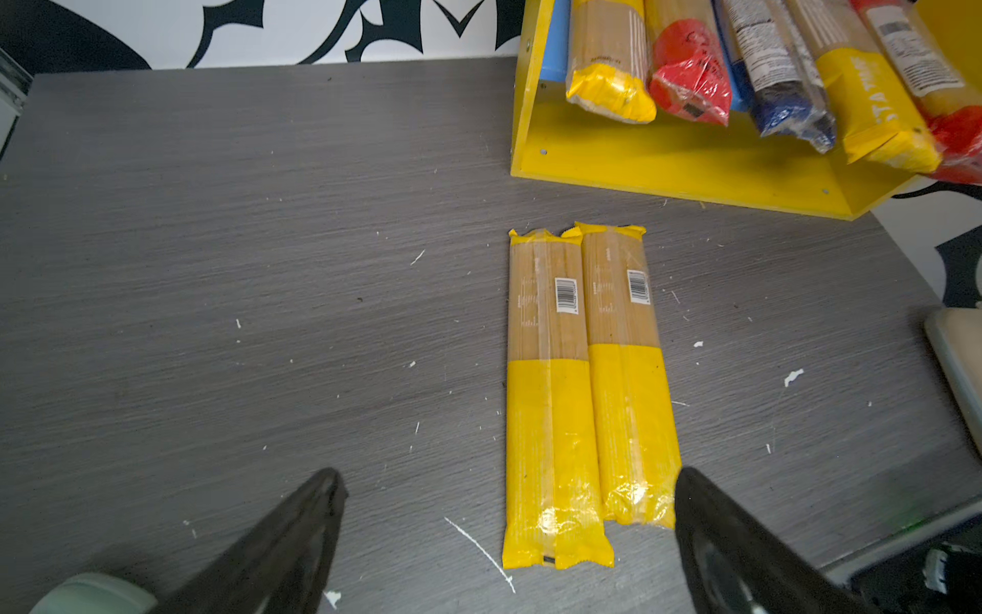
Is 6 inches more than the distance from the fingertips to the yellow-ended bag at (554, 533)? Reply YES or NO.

NO

